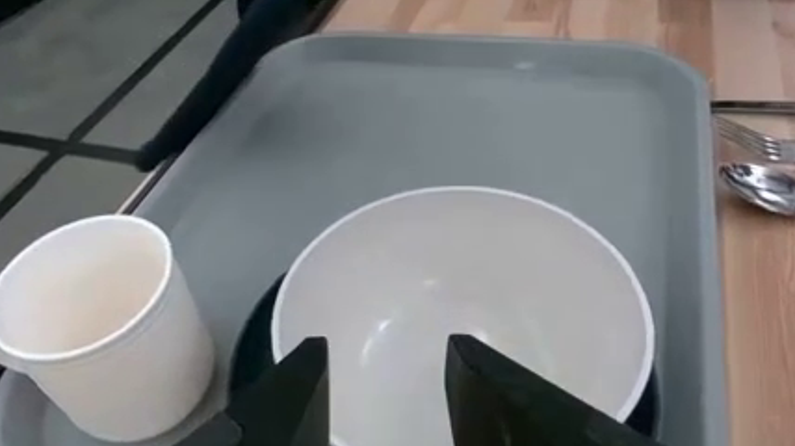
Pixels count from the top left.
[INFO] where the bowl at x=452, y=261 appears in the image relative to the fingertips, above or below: above
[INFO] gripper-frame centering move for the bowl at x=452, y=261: right 4.7 cm / down 5.0 cm
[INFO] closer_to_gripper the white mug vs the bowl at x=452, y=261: the bowl
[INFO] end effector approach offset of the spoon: 25.3 cm
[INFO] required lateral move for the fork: right
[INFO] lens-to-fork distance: 39.3 cm
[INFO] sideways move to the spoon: right 24.4 cm
